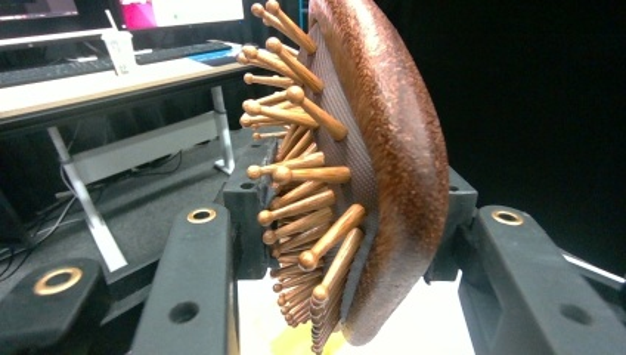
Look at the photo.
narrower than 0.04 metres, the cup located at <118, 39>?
No
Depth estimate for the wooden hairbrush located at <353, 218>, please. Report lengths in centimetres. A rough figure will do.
8 centimetres
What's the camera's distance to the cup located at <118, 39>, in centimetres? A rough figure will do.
106 centimetres
